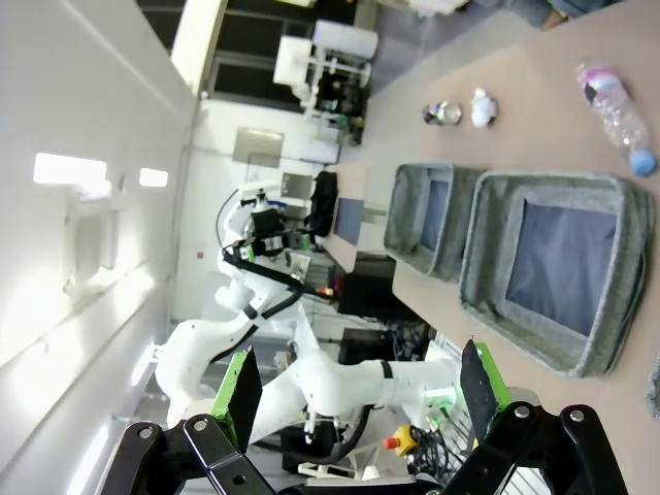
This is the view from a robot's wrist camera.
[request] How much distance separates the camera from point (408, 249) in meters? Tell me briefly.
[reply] Approximately 0.93 meters.
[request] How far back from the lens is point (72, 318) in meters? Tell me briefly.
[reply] 2.42 meters from the camera.
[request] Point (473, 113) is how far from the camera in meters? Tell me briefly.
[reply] Point (473, 113) sits about 0.65 meters away.
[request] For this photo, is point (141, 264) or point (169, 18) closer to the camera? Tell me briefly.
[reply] I'd say point (141, 264).
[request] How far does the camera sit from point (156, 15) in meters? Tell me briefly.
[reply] Roughly 4.72 meters.
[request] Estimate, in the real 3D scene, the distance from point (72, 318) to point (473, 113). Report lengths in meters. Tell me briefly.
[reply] Best guess: 2.94 meters.
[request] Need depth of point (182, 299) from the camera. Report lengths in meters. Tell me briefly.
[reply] 6.51 meters, roughly.
